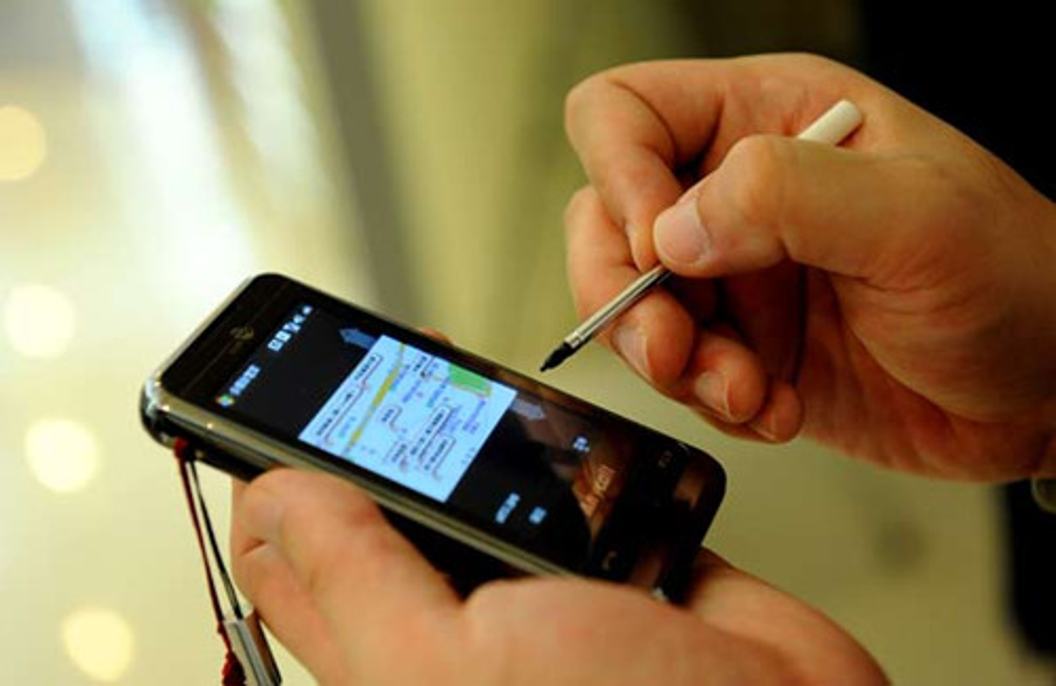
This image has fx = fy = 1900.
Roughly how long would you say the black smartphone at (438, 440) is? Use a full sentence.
Taking its longest dimension, the black smartphone at (438, 440) measures about 0.105 meters.
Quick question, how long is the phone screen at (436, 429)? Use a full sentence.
The longest side of the phone screen at (436, 429) is approximately 0.074 meters.
